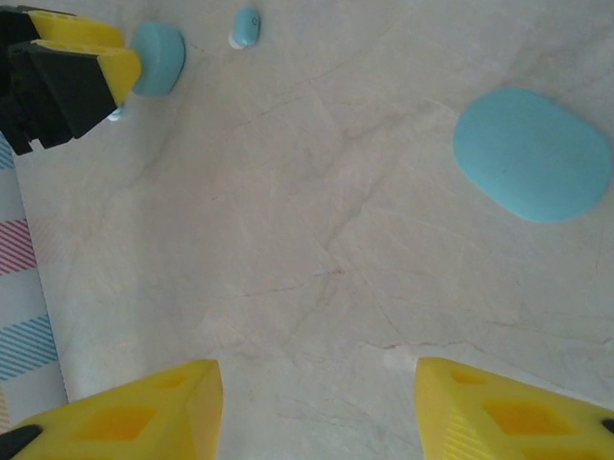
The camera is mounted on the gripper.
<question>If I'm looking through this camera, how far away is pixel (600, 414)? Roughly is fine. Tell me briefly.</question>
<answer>Looks like 6 cm.</answer>
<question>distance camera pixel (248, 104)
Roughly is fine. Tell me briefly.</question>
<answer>28 cm.</answer>
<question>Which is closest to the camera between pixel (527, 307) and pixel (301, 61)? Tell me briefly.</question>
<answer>Pixel (527, 307) is the nearer one.</answer>
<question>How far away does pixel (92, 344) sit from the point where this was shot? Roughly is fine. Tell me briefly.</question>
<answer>Around 58 cm.</answer>
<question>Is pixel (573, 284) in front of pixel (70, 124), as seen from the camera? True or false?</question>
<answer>True</answer>
